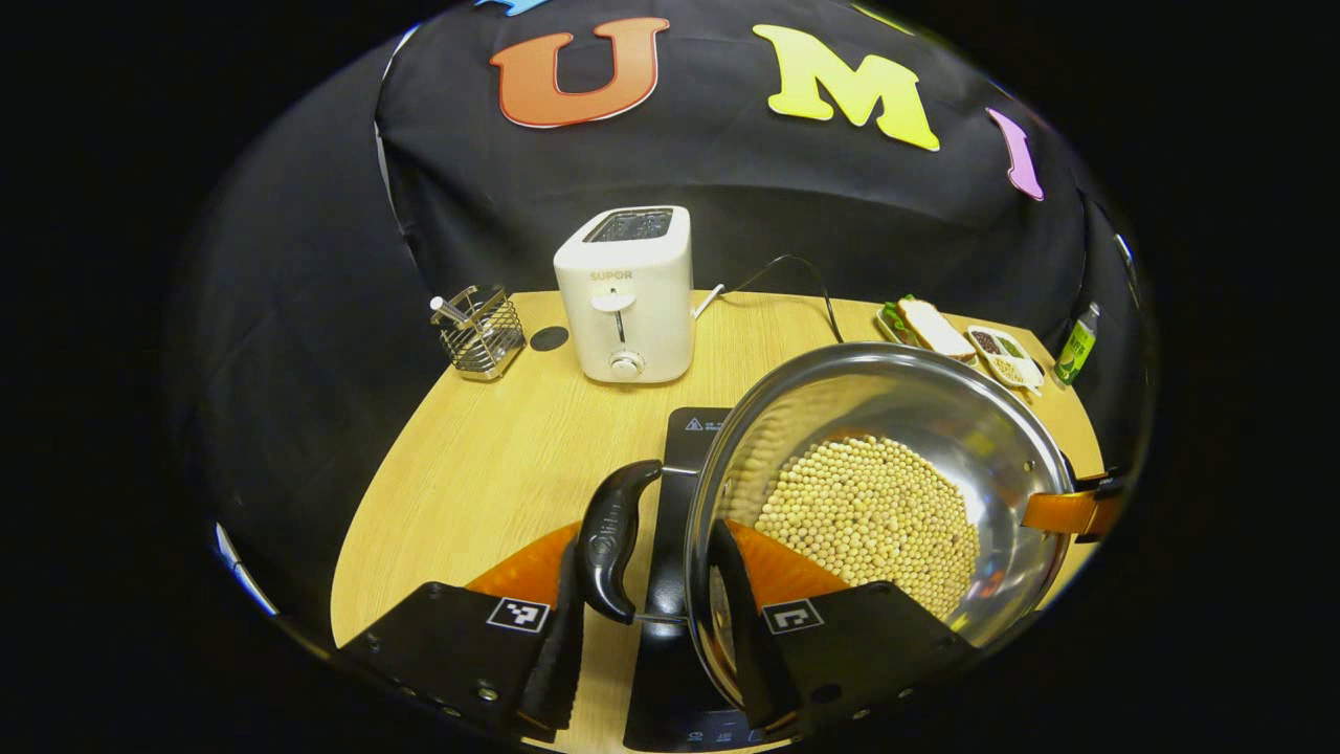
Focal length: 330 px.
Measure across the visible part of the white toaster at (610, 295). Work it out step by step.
Real size ≈ 12.1 cm
Endpoints: (563, 298), (691, 292)
Size in pixels = √((691 − 563)² + (298 − 292)²) = 128 px
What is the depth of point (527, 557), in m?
0.099
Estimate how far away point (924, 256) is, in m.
0.491
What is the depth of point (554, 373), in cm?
39.4
